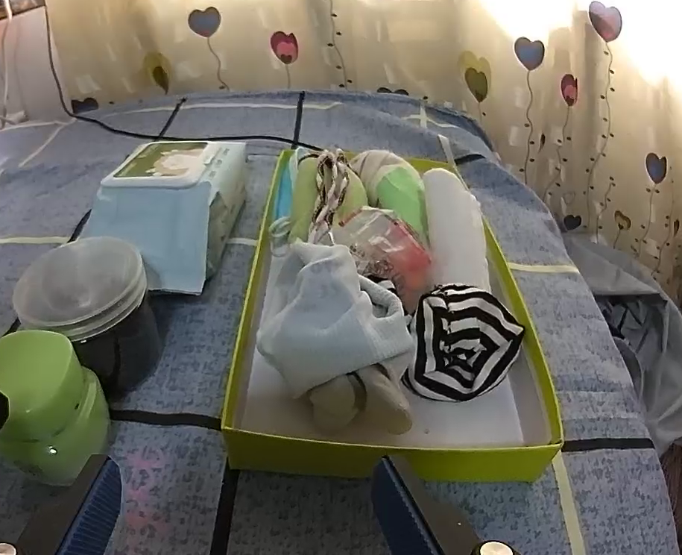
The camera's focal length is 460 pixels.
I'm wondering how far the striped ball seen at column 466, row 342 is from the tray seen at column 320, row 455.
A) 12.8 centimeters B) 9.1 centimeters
B
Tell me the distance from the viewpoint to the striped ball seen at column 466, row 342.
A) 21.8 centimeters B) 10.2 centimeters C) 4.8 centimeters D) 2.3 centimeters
A
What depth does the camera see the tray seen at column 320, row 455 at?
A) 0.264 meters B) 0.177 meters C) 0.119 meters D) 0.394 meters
B
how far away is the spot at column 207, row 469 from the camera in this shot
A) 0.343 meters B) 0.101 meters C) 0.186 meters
C
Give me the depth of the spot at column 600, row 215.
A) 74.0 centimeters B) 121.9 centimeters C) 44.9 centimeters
A
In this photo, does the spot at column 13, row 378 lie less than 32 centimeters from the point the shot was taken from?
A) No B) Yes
B
